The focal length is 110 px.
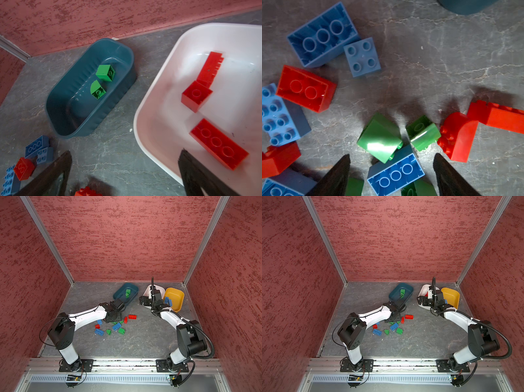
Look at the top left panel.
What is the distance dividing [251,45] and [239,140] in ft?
0.491

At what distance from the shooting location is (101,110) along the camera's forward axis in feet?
0.775

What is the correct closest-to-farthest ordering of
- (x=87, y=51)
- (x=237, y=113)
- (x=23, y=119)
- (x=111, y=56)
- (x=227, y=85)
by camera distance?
(x=237, y=113) < (x=227, y=85) < (x=87, y=51) < (x=111, y=56) < (x=23, y=119)

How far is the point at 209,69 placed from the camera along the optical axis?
20.9cm

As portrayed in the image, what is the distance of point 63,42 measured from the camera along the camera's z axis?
0.471 m

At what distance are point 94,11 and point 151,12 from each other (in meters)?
0.175

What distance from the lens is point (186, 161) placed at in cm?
8.5

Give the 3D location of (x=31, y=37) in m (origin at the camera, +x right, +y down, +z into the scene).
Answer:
(-0.457, -0.262, 0.468)

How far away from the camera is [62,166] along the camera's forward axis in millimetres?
82

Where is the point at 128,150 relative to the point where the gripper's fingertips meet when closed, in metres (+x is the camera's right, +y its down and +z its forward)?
(0.002, 0.054, 0.139)

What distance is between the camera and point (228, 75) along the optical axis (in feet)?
0.738

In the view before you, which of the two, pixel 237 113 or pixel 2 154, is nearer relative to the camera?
pixel 237 113

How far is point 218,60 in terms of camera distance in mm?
211

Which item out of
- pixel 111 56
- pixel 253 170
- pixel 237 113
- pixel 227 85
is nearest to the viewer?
pixel 253 170

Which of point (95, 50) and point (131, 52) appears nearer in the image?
point (131, 52)

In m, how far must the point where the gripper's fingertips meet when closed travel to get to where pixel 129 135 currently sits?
0.152

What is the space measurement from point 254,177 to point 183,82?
0.161 meters

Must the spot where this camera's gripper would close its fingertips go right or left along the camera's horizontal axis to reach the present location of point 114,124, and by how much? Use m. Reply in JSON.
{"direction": "left", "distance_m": 0.033}

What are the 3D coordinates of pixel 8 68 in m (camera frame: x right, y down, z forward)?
(-0.653, -0.146, 0.540)

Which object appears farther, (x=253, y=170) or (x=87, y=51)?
(x=87, y=51)

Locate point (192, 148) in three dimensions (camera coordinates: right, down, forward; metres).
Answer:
(0.105, 0.082, 0.200)

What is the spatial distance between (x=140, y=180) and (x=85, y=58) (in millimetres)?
307

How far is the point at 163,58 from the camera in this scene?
0.953 feet

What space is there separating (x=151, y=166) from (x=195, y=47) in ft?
0.792

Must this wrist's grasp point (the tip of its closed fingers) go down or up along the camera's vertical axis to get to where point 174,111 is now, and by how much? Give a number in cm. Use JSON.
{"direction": "up", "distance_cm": 2.3}

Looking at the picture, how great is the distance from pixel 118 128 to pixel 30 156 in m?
0.262

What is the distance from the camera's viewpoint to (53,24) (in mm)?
396
